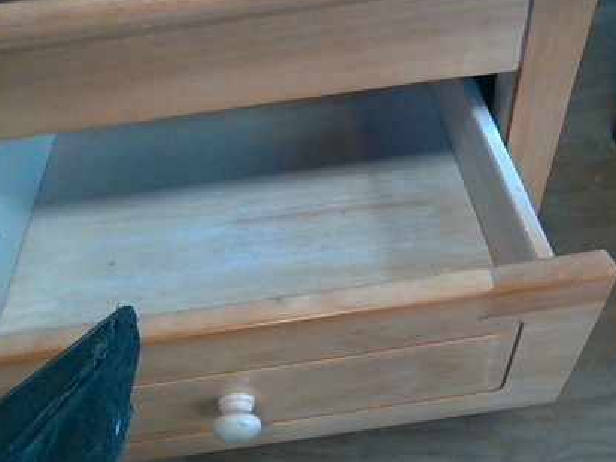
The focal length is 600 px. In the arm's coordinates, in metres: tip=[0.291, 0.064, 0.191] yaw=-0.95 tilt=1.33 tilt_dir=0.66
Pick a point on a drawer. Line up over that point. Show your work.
Drawer: pixel (336, 331)
Where the gripper would land: (382, 432)
Gap right in the picture ~ -0.021 m
Gap up in the picture ~ 0.093 m
Picture right, in the arm's axes = (cos(yaw), sin(yaw)) = (cos(-0.95), sin(-0.95)) = (0.582, -0.813)
Picture up, in the arm's axes = (-sin(yaw), cos(yaw)) = (0.813, 0.582)
Move = gap right * picture right + gap up * picture up = -0.021 * (0.582, -0.813) + 0.093 * (0.813, 0.582) = (0.063, 0.071) m
Goal = tip + move = (0.291, 0.064) + (0.063, 0.071) = (0.354, 0.135) m
Length of the move = sqrt(0.063**2 + 0.071**2) = 0.095 m
Lined up before moving (within 0.02 m)? 0.095 >= 0.02, so no
